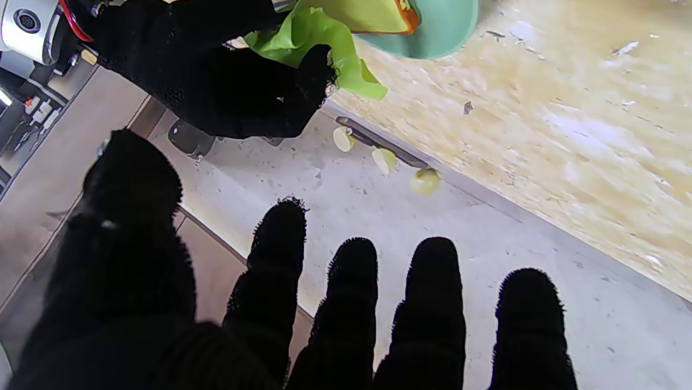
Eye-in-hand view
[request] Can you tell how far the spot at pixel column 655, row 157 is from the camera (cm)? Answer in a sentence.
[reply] The spot at pixel column 655, row 157 lies at roughly 26.1 centimetres from the camera.
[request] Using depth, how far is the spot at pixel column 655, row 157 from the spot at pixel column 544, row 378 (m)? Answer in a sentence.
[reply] The estimated distance from the spot at pixel column 544, row 378 to the spot at pixel column 655, row 157 is 0.221 metres.
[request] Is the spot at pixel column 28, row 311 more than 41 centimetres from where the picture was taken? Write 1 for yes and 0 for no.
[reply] 1
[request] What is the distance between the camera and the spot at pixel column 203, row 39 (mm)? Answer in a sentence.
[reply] The spot at pixel column 203, row 39 has a depth from the camera of 210 millimetres.
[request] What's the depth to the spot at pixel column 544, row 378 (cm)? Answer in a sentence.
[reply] Measured from the camera, the spot at pixel column 544, row 378 is 10.7 centimetres away.
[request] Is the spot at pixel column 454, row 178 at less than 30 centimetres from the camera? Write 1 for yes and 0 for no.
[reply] 0
